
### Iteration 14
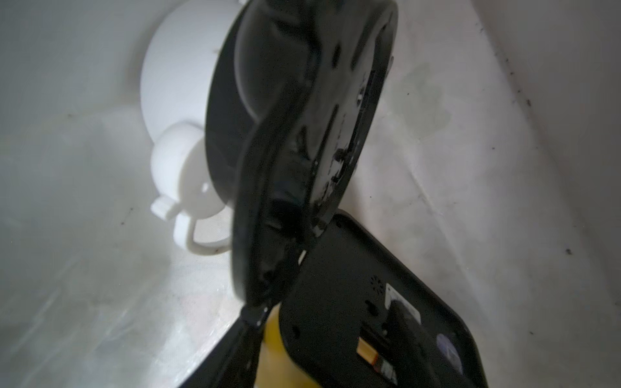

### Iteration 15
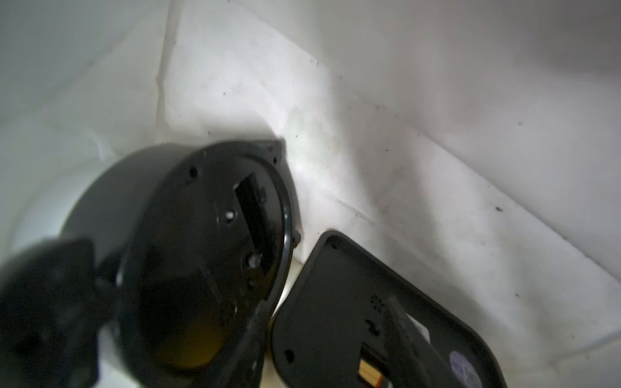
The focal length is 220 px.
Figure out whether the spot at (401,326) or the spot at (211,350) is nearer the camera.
the spot at (401,326)
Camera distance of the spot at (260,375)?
approximately 9.1 centimeters
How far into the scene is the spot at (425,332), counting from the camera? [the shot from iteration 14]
approximately 8.0 centimeters
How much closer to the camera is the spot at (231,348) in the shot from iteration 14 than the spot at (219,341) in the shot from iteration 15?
8.6 centimeters
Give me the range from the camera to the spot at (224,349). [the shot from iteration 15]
approximately 7.3 centimeters
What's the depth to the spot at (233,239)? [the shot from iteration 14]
approximately 6.5 centimeters
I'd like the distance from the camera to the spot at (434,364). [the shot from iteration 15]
approximately 6.4 centimeters
